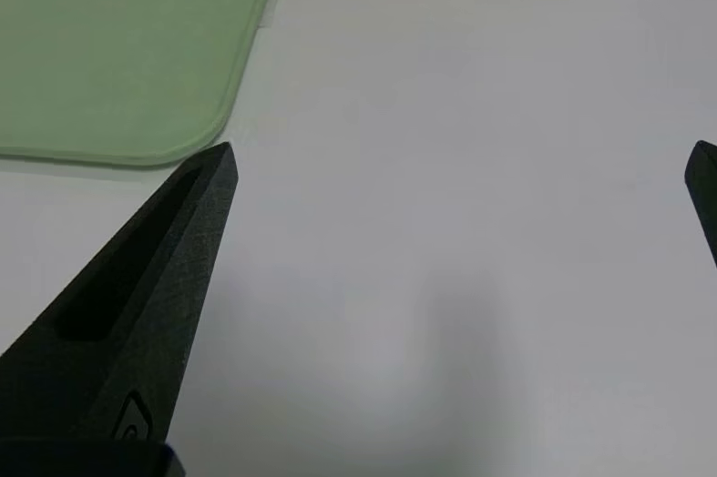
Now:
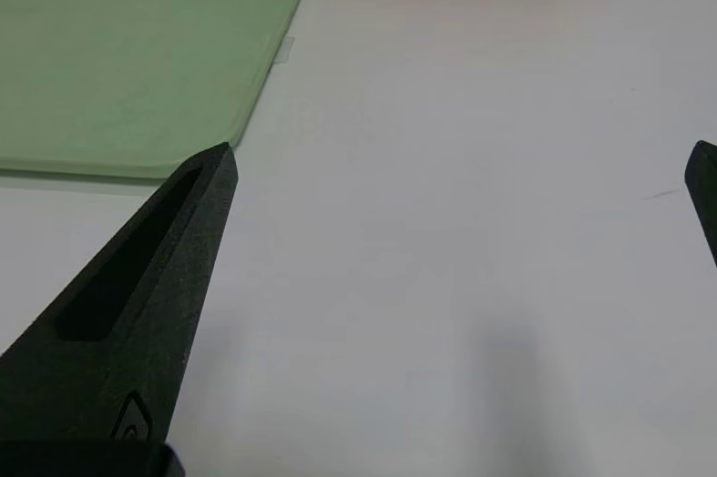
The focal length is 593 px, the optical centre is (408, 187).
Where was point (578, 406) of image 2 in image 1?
[544, 397]
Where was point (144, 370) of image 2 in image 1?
on the gripper
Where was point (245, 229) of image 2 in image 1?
[239, 218]
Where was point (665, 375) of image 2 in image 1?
[623, 367]
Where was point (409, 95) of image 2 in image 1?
[397, 66]
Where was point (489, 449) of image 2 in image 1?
[464, 437]
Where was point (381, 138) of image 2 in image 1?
[368, 117]
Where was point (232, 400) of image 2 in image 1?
[235, 393]
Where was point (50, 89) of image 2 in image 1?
[31, 56]
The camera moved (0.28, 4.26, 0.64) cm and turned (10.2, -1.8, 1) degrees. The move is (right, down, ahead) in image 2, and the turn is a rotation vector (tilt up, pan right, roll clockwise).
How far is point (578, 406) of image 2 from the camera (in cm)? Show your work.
Match in image 1: (544, 397)
Lens distortion: small
Without the rotation = (544, 397) rotated by (-10.2, 1.8, -1) degrees = (581, 525)
Shift in y = 525 - 406 = 119 px
Pixels from centre = 525 - 187 = 338 px
Depth = (focal length * move down - pixels from centre * move ahead) / shift = (593 * 4.26 - 338 * 0.64) / 119 = (2526.18 - 216.32) / 119 = 2309.86 / 119 = 19.4 cm
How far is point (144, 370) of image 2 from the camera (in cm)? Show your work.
Match in image 1: it moves with the camera, so can't triangulate
Depth ~ 7.4 cm
